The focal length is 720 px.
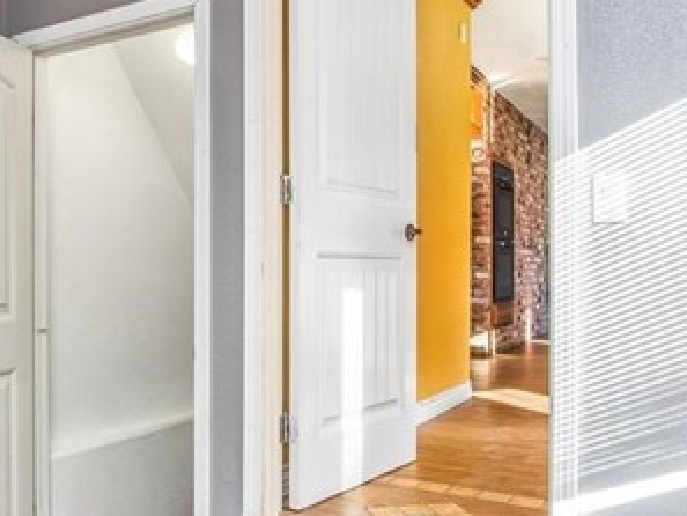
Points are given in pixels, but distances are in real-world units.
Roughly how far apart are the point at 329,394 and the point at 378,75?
3.94ft

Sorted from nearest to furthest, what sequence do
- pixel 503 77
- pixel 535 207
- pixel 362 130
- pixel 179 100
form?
1. pixel 362 130
2. pixel 179 100
3. pixel 503 77
4. pixel 535 207

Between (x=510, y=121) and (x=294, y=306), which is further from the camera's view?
(x=510, y=121)

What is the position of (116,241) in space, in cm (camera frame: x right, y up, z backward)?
(-109, 8, -331)

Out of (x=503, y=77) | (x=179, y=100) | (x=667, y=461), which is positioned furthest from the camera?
(x=503, y=77)

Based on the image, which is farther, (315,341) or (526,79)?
(526,79)

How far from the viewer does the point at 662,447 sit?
1.77 meters

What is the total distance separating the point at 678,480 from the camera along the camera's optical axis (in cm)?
174

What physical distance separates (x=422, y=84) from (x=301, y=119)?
4.86 ft

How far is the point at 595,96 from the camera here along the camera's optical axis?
1832 millimetres

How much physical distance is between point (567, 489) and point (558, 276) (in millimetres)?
517

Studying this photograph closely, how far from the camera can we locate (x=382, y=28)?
2.82 m

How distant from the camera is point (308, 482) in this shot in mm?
2357

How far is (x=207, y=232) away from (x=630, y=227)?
123 cm

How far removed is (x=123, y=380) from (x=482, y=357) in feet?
12.6

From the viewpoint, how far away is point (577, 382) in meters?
1.85

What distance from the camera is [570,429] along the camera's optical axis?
185cm

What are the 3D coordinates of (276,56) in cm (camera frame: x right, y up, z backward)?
(-22, 64, -231)

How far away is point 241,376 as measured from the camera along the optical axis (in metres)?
2.27

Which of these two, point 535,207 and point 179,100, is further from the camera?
point 535,207

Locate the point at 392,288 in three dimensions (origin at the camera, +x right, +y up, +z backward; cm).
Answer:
(17, -12, -284)

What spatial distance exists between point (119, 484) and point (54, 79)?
1.85m

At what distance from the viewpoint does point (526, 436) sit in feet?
11.8
